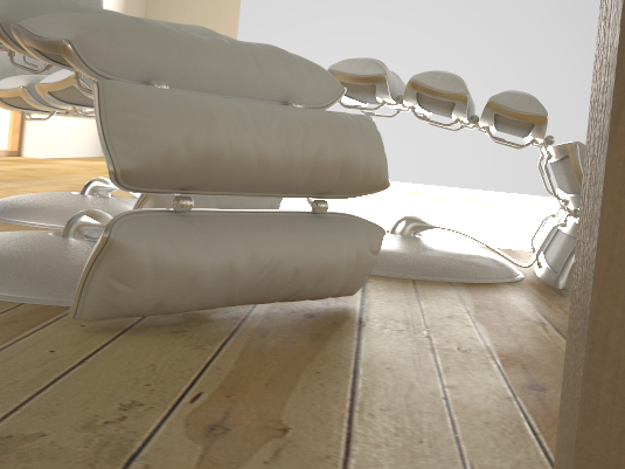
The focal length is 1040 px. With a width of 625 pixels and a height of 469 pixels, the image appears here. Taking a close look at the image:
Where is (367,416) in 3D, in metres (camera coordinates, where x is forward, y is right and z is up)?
(0.99, 0.05, -0.17)

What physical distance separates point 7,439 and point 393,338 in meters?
0.67

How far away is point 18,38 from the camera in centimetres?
133

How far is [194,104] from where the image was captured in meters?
1.29

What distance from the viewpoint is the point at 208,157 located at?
1.29 metres

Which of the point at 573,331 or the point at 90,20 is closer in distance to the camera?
the point at 573,331

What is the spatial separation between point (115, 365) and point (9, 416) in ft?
0.73

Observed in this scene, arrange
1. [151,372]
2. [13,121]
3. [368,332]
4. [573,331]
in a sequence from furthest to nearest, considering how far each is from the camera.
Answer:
[13,121] → [368,332] → [151,372] → [573,331]

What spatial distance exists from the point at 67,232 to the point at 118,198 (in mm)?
948

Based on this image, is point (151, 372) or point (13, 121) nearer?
point (151, 372)

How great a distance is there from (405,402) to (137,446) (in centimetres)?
32

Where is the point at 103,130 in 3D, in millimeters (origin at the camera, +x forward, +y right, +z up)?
(1218, -245, 122)

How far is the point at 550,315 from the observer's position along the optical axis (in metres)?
1.75

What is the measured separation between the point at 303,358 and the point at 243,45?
54cm

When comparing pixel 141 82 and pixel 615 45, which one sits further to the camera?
pixel 141 82

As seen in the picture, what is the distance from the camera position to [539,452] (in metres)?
0.92

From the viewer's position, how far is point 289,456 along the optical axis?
0.85 metres

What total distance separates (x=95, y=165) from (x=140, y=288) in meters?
4.66

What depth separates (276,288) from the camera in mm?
1447

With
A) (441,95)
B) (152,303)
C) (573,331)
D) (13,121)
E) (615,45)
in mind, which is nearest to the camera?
(615,45)

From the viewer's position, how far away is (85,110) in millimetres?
2460

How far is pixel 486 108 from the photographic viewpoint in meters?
2.00

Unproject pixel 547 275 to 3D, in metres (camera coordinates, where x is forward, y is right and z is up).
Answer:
(2.03, 0.46, -0.08)
